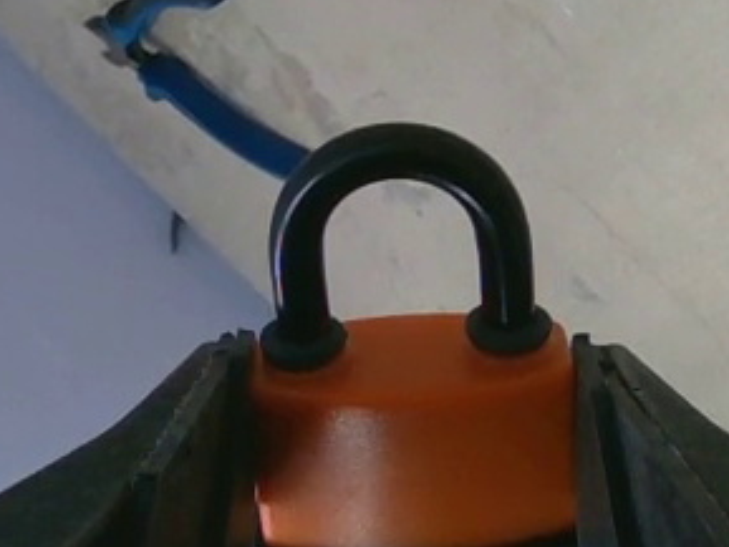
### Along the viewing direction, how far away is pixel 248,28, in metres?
0.476 metres.

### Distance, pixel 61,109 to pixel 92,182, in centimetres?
5.8 centimetres.

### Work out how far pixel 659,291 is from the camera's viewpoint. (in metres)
0.397 metres.

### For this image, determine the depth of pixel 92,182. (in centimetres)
78.4 centimetres.

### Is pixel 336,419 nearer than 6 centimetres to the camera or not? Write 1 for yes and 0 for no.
0

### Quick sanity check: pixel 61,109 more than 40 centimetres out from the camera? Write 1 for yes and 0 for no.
1

